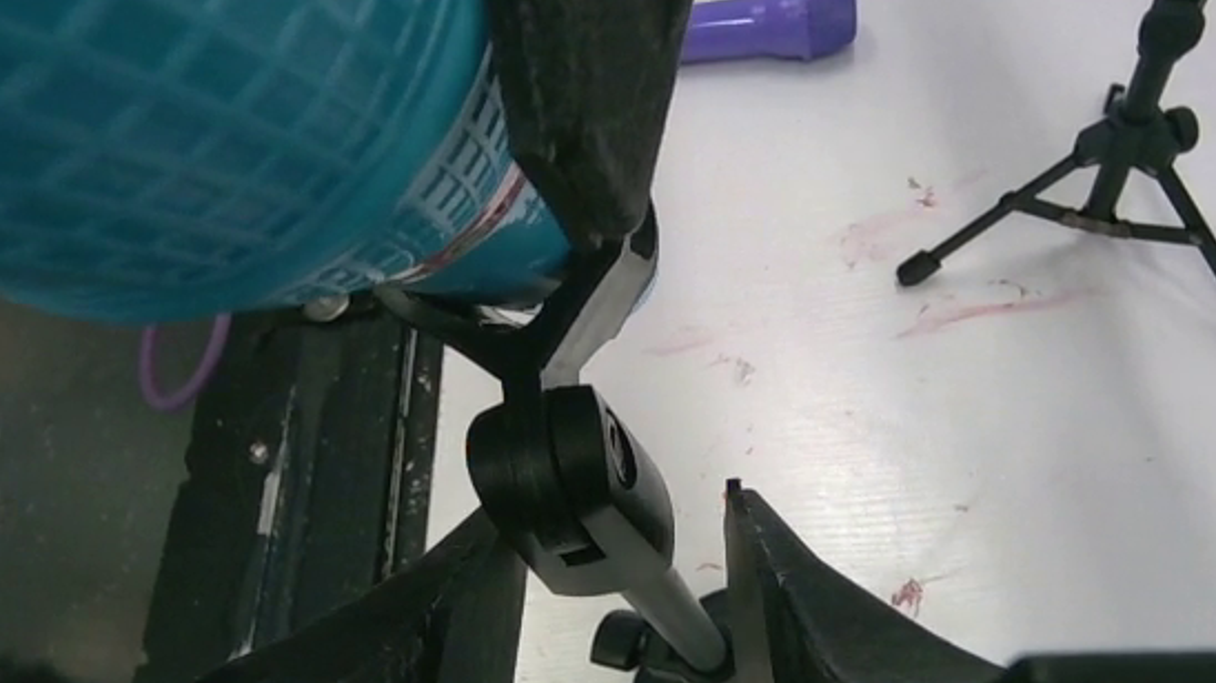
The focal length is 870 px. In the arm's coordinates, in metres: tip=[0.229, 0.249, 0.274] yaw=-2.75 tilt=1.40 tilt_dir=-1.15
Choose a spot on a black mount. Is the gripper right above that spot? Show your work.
Black mount: pixel (1141, 138)
Where the gripper would land: (627, 512)
Offset right in the picture ≈ 0.201 m
Offset up in the picture ≈ 0.238 m
Picture right, in the arm's axes = (cos(yaw), sin(yaw)) = (cos(-2.75), sin(-2.75)) = (-0.924, -0.382)
Picture up, in the arm's axes = (-sin(yaw), cos(yaw)) = (0.382, -0.924)
Move = offset right × picture right + offset up × picture up = 0.201 × (-0.924, -0.382) + 0.238 × (0.382, -0.924) = (-0.095, -0.297) m
New position = tip + move = (0.229, 0.249) + (-0.095, -0.297) = (0.134, -0.048) m
Distance to move = √((-0.095)² + (-0.297)²) = 0.312 m
Lined up (within 0.02 m)? 0.312 ≥ 0.02, so no
